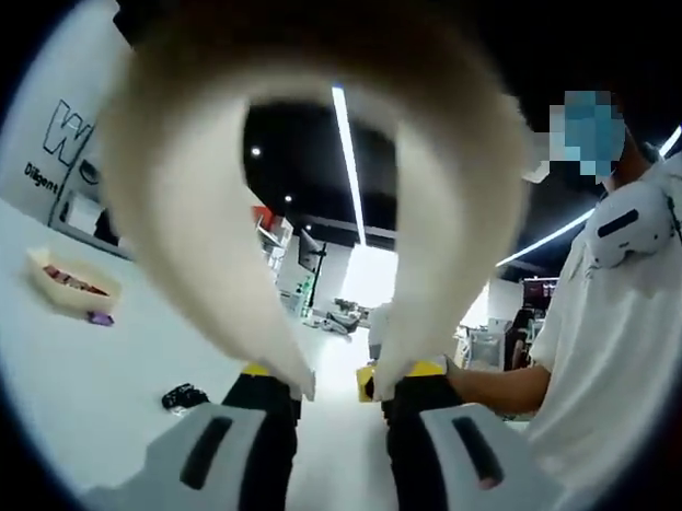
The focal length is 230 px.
For this image, determine the depth of the spot at 325,429. Answer: 181 millimeters
Find how much deeper the spot at 509,311 is than the spot at 346,128 in this image. Answer: 2595 millimeters
In three-dimensional space, how far apart are the spot at 417,402 and the spot at 346,128? Answer: 2508 millimeters
Find the distance between the spot at 228,372 and the camera. Answer: 247 millimeters
Measure the spot at 325,429 to the spot at 320,353, straight line. Answer: 360 millimeters
what's the real distance the spot at 509,311 to the spot at 228,372 Answer: 6546 millimeters
1900 millimeters: is the spot at 369,132 farther than that from the camera? Answer: Yes
